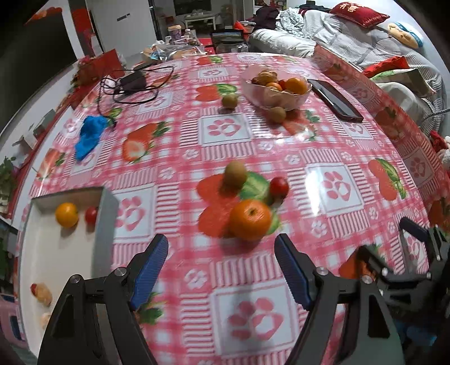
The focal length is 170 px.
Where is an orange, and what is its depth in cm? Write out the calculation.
Pixel: (250, 218)
Opposite edges: (229, 217), (270, 223)
Size in pixels = √((270 − 229)² + (223 − 217)²) = 41 px
Actual size ≈ 3.5 cm
Depth = focal length × actual size ÷ size in pixels = 170 × 3.5 ÷ 41 = 14.5 cm
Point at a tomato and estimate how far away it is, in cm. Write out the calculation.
Pixel: (278, 188)
Opposite edges: (277, 197), (280, 177)
Size in pixels = √((280 − 277)² + (197 − 177)²) = 20 px
Actual size ≈ 2.1 cm
Depth = focal length × actual size ÷ size in pixels = 170 × 2.1 ÷ 20 = 17.9 cm
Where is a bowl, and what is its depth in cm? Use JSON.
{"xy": [266, 98], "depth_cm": 23.1}
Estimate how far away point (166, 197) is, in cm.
18.7
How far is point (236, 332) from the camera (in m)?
0.11
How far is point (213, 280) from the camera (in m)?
0.14
